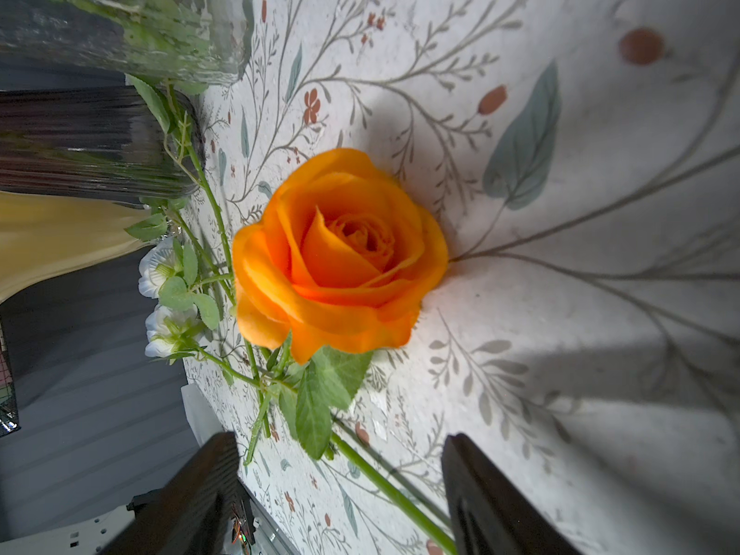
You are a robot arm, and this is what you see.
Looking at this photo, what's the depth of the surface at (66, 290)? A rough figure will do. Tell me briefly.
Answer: Looks like 24 inches.
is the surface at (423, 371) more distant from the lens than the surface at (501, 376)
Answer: yes
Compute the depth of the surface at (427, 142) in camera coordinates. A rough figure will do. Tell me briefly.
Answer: It's 4 inches away.
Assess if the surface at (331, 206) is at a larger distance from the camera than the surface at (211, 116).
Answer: no
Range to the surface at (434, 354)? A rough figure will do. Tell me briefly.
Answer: Roughly 5 inches.
